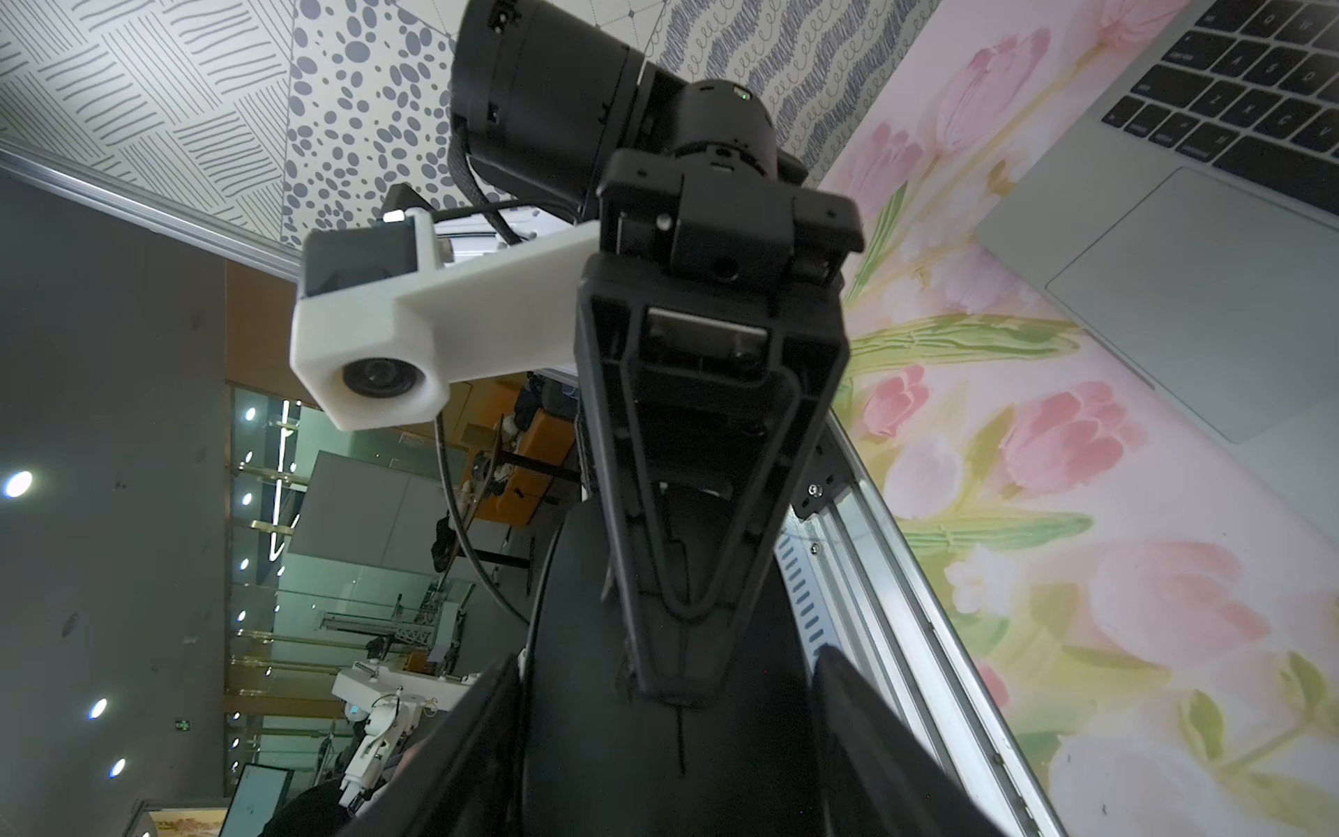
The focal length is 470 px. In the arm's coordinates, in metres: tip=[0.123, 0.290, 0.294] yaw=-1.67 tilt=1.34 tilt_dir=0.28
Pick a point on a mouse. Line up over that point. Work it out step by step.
Mouse: pixel (653, 768)
Where the gripper would land: (666, 676)
Gap right in the image ≈ 0.003 m
Gap up in the image ≈ -0.015 m
Image right, in the arm's axes = (cos(yaw), sin(yaw)) = (cos(-1.67), sin(-1.67)) = (-0.099, -0.995)
Image up, in the arm's axes = (-sin(yaw), cos(yaw)) = (0.995, -0.099)
Move = gap right · image right + gap up · image up = 0.003 · (-0.099, -0.995) + (-0.015) · (0.995, -0.099) = (-0.015, -0.002) m
New position = tip + move = (0.123, 0.290) + (-0.015, -0.002) = (0.108, 0.288) m
Distance to move = √((-0.015)² + (-0.002)²) = 0.015 m
Lined up before the move (within 0.02 m)? 0.015 < 0.02, so yes
